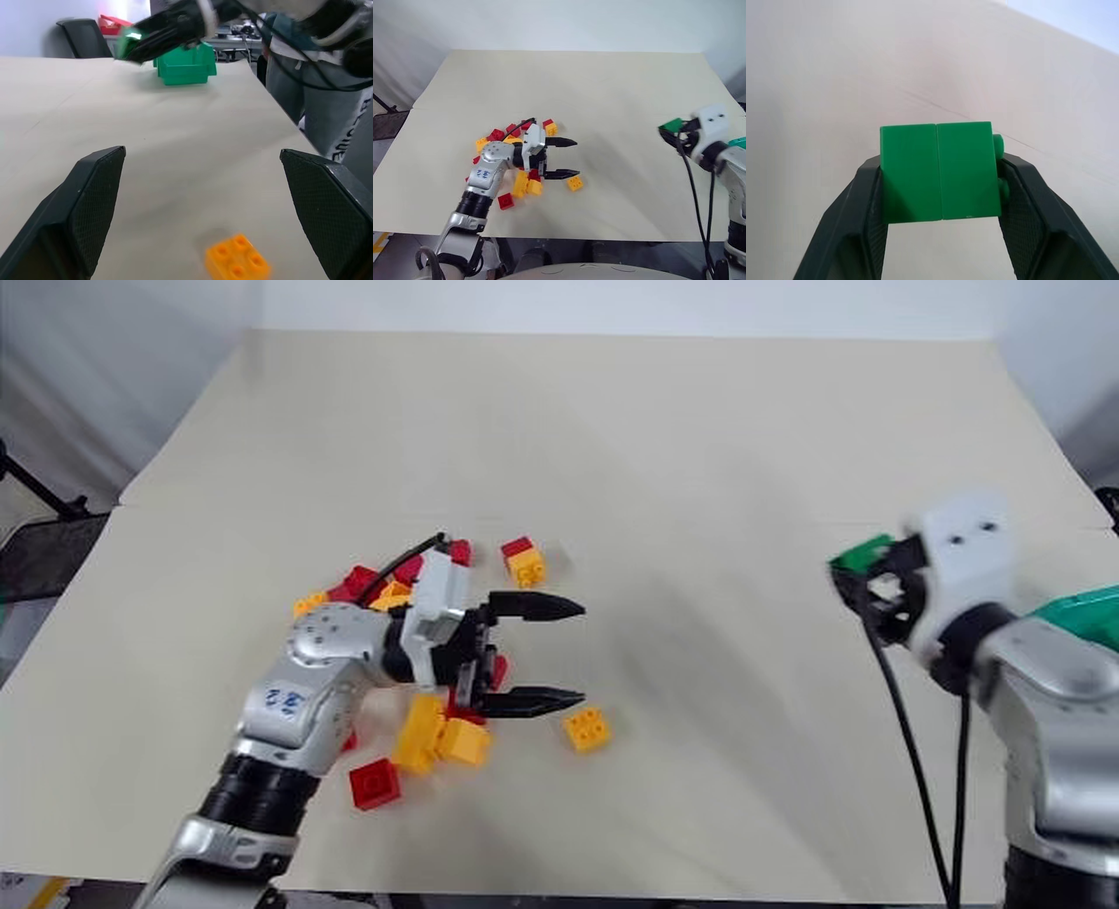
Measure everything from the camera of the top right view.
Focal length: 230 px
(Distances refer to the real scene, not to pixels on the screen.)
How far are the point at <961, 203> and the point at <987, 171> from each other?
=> around 14 millimeters
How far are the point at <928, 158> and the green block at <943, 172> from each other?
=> around 7 millimeters
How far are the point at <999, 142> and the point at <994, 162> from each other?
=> around 9 millimeters
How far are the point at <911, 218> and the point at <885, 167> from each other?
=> around 19 millimeters
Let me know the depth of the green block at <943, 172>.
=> around 78 millimeters
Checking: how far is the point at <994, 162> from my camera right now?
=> around 78 millimeters
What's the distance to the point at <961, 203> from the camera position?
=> around 76 millimeters
